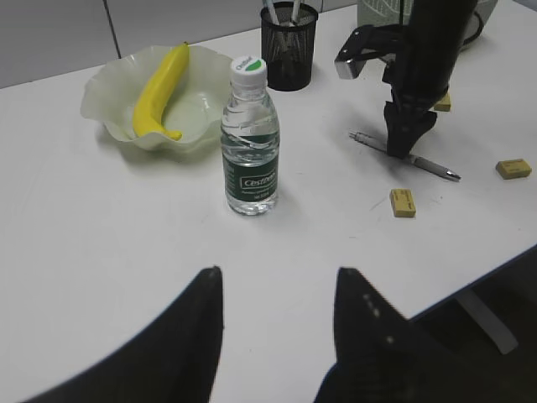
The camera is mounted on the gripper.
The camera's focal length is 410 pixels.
Input: So between the bottle at (250,126) and the cap at (248,69), which one is the smaller item in reality?
Output: the cap
Input: Does the banana at (157,91) have to shift right or left so it's in the horizontal middle of the photo?
Output: right
Input: If the bottle at (250,126) is the reference, is the banana at (157,91) farther from the camera or closer?
Output: farther
Input: Vertically in the frame, which direction is the bottle at (250,126) from the yellow eraser at (404,206): down or up?
Output: up
Input: Imagine the robot picked up the cap at (248,69) and placed it at the banana at (157,91). Would it have moved the object closer to the camera or farther from the camera?
Output: farther
Input: Getting the yellow eraser at (404,206) to the banana at (157,91) means moving it which way on screen, right or left?
Output: left
Input: Hey, the place where the yellow eraser at (404,206) is: how would the cap at (248,69) have to move to get there, in the camera's left/right, up/down and forward/back? (Unit: centimeters)
Output: right by 16.6 centimetres / down by 12.1 centimetres / forward by 10.9 centimetres
Input: To end up at the bottle at (250,126), should the banana at (157,91) be nudged left or right?
Output: right
